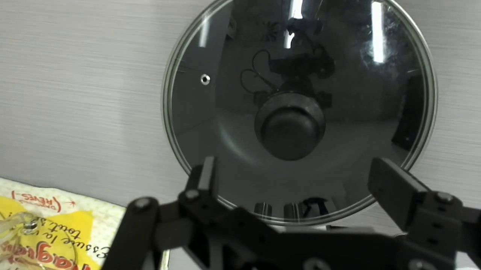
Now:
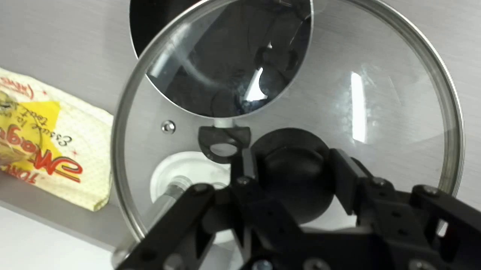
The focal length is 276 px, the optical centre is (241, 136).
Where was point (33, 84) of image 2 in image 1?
[59, 196]
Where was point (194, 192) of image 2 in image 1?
on the gripper
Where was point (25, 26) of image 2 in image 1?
[43, 135]
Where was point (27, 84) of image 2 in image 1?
[52, 197]
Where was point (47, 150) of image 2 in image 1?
[84, 265]
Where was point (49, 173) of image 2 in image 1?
out of view
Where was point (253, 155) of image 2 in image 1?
moved
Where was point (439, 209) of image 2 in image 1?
on the gripper
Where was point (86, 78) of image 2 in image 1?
[119, 181]
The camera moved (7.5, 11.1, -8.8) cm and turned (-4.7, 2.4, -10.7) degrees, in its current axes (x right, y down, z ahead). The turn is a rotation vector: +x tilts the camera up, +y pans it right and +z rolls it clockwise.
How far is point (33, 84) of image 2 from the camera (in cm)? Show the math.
In image 1: (59, 196)
Lens distortion: small
Without the rotation = (59, 196) rotated by (4.7, -2.4, 10.7) degrees = (38, 138)
Parallax in y = 138 - 84 = 54 px
Pixels from centre = 138 - 136 = 2 px
Depth = (focal length * move down - pixels from centre * move ahead) / parallax = (276 * 11.1 - 2 * (-8.8)) / 54 = (3063.6 - (-17.6)) / 54 = 3081.2 / 54 = 57.1 cm
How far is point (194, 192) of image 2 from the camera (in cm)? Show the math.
In image 1: it moves with the camera, so can't triangulate
Depth ~ 11.4 cm
